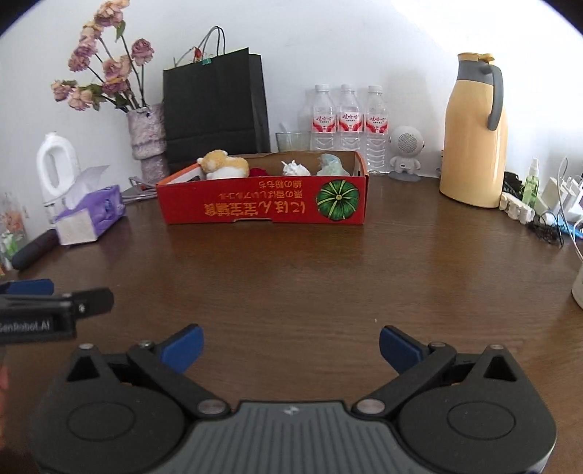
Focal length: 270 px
<question>Which is at a greater distance from the camera, point column 306, row 273 or point column 415, row 162?</question>
<answer>point column 415, row 162</answer>
<question>How far are point column 306, row 273 and point column 297, row 146 from each other in cm?</question>
<answer>45.9</answer>
<question>I wonder if point column 333, row 126 is further away from the camera than point column 319, row 246.</question>
<answer>yep</answer>
<question>Let me know the depth of point column 297, row 146. [cm]</question>
<answer>62.8</answer>
